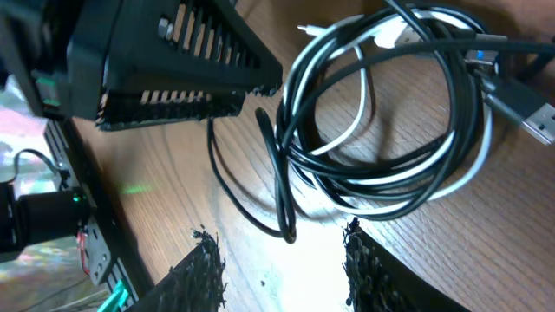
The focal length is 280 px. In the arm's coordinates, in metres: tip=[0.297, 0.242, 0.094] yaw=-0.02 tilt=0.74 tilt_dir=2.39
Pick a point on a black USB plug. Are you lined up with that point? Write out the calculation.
Black USB plug: at (512, 98)
Going straight down, the gripper lands at: (363, 216)
Offset right in the image ≈ 0.071 m
Offset up in the image ≈ 0.060 m
Image right, in the arm's axes = (cos(yaw), sin(yaw)) = (cos(-0.02), sin(-0.02)) = (1.000, -0.020)
Image up, in the arm's axes = (-sin(yaw), cos(yaw)) = (0.020, 1.000)
Move = offset right · image right + offset up · image up = 0.071 · (1.000, -0.020) + 0.060 · (0.020, 1.000) = (0.072, 0.059) m
New position = tip + move = (0.297, 0.242) + (0.072, 0.059) = (0.369, 0.301) m
Distance to move = √(0.072² + 0.059²) = 0.093 m
Lined up (within 0.02 m)? 0.093 ≥ 0.02, so no
